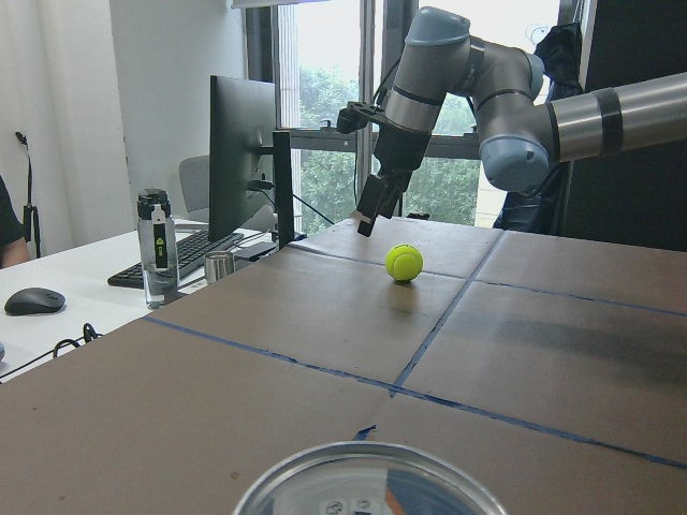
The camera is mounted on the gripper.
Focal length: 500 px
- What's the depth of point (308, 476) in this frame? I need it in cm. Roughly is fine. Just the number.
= 44
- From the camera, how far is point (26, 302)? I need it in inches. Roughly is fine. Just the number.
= 38
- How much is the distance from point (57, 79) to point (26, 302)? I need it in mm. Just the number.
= 1635
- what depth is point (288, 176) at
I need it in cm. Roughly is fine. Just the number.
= 121
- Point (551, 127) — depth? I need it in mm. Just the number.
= 573
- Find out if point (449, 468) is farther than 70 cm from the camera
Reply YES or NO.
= NO
